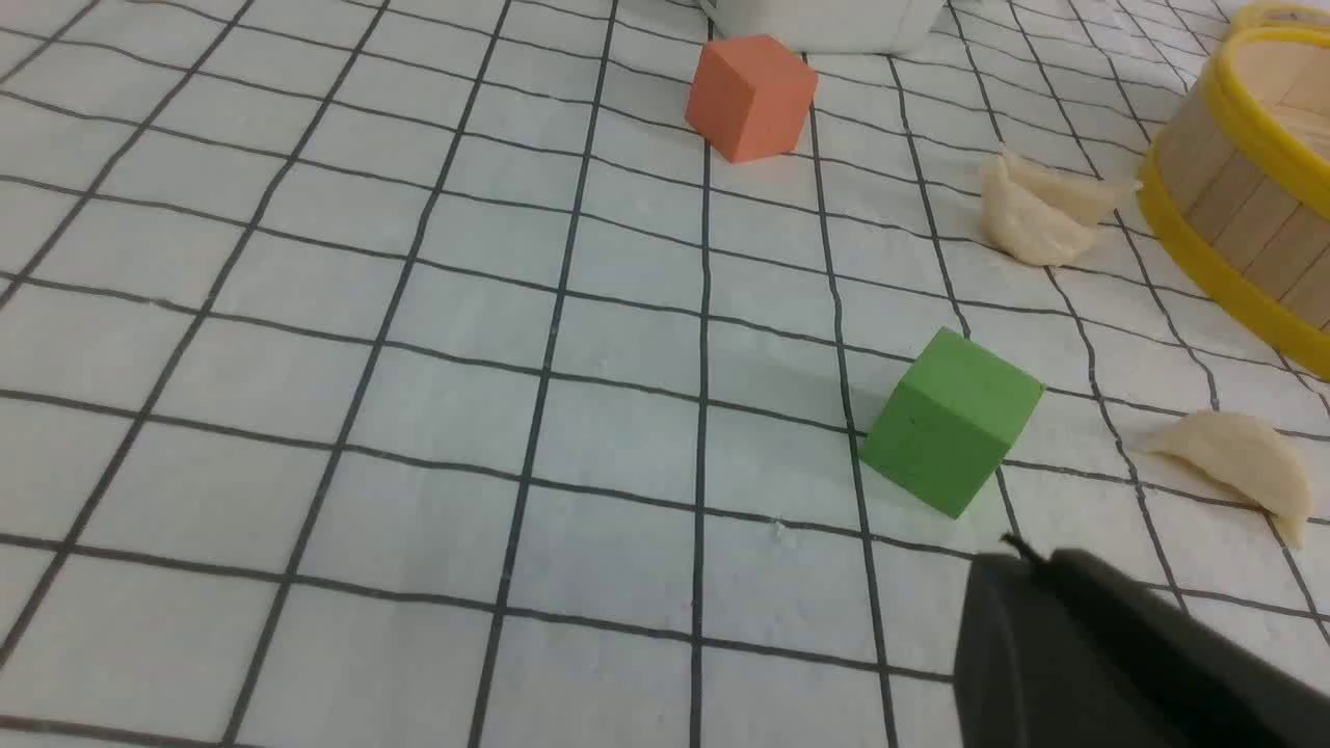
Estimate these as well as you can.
How far should the jaws open to grab the green cube (inches)?
1.4 inches.
What's the depth to the green cube (inches)?
10.3 inches.
